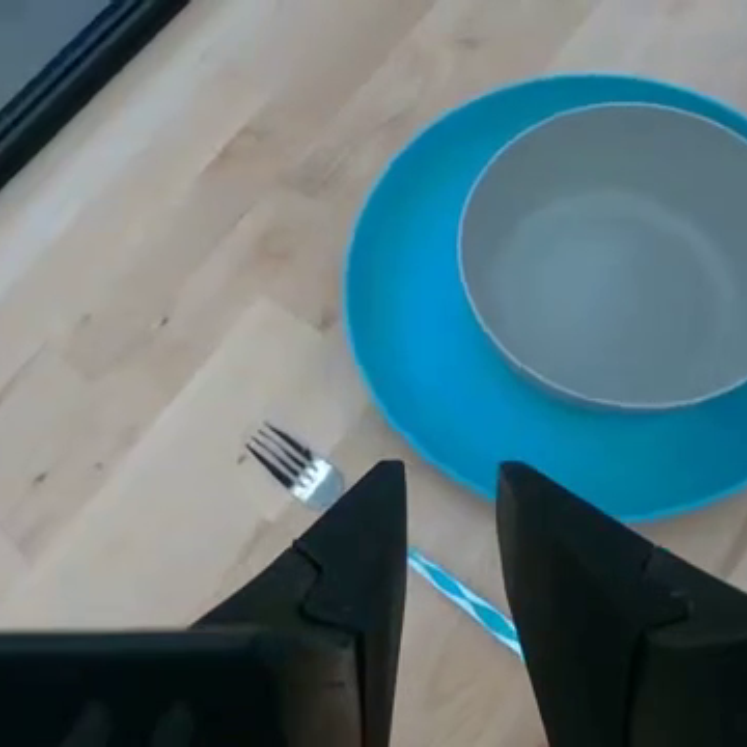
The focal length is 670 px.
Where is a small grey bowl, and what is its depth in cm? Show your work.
Location: (640, 250)
Opposite edges: (637, 104), (637, 407)
Size in pixels = 407 - 104 = 303 px
Physical size ≈ 15.0 cm
Distance = focal length * physical size / size in pixels = 670 * 15.0 / 303 = 33.2 cm
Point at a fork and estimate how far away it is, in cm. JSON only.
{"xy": [297, 467], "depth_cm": 35.4}
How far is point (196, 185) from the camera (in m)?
0.428
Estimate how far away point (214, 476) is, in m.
0.361
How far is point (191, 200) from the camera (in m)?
0.425
